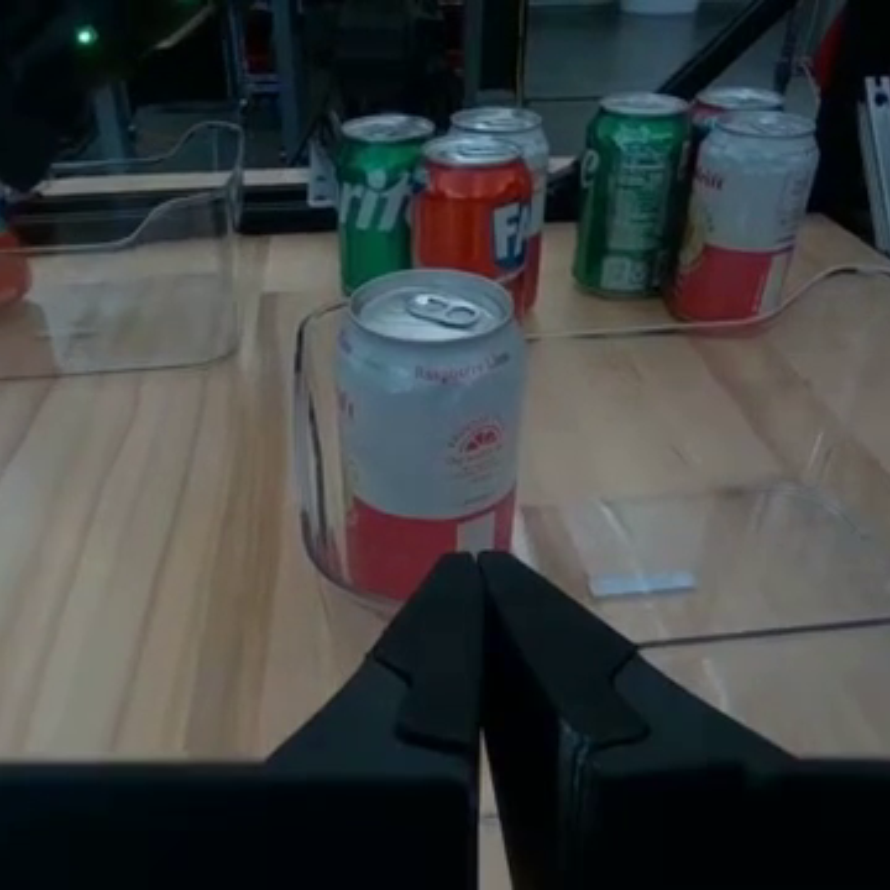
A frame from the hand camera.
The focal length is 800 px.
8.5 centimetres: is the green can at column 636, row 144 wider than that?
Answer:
No.
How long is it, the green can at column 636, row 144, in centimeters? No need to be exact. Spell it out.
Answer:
Twelve centimetres.
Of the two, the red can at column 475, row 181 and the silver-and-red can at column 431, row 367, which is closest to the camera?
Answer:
The silver-and-red can.
